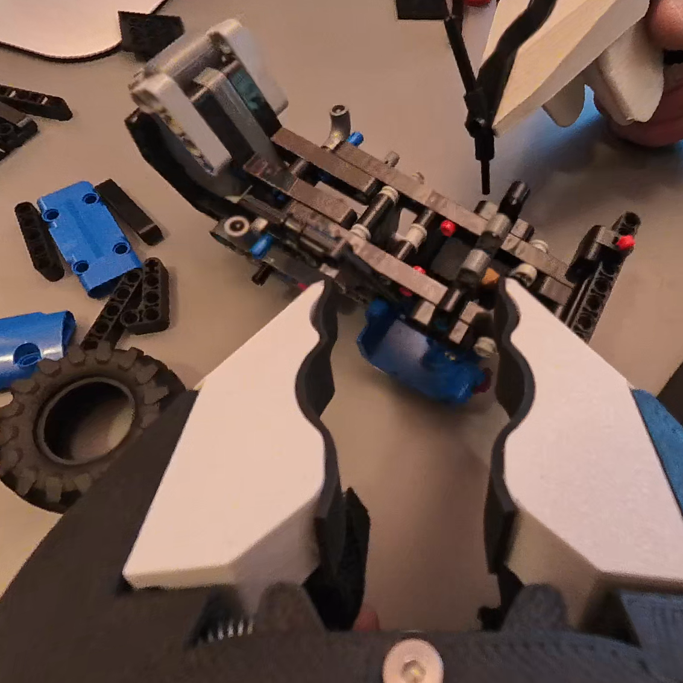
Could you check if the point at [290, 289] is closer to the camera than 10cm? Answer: no
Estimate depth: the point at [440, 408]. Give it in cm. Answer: 18.9cm
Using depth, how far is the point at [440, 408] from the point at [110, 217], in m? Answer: 0.164m
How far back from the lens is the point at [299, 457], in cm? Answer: 8.0cm
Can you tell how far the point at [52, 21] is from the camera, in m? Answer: 0.295m
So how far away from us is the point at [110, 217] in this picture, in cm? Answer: 22.8cm
